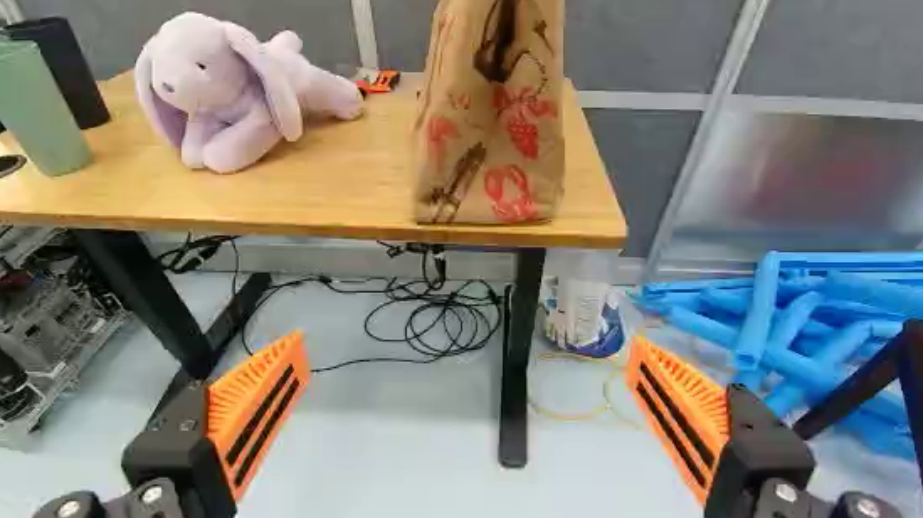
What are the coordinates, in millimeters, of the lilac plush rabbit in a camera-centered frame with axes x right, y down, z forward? [-339, -224, 537]
